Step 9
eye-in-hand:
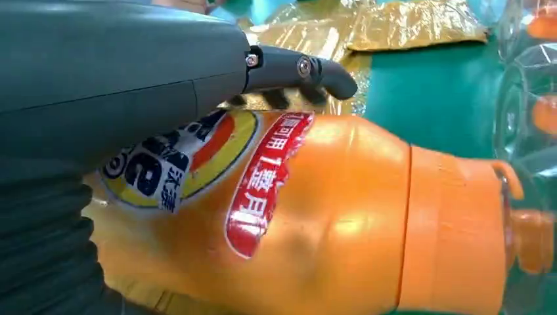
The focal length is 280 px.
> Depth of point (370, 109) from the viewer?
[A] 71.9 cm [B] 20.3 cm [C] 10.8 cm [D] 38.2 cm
[B] 20.3 cm
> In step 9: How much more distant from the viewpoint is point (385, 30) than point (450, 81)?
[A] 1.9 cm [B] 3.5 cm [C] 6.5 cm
[C] 6.5 cm
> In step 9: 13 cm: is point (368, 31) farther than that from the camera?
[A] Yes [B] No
[A] Yes
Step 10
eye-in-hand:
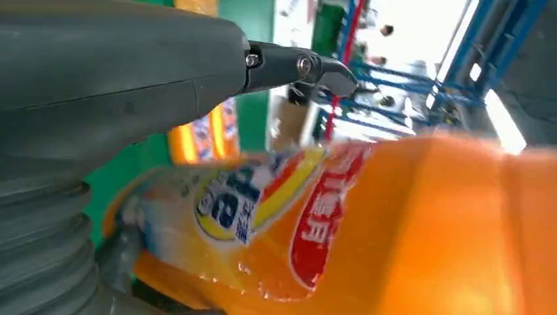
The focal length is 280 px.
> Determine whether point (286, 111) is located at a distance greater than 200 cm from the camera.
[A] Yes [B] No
[B] No
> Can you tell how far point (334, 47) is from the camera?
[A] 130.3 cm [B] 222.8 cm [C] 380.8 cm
[B] 222.8 cm
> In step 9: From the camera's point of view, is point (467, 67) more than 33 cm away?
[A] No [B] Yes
[A] No
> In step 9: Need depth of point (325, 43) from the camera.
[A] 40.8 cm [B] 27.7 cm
[B] 27.7 cm
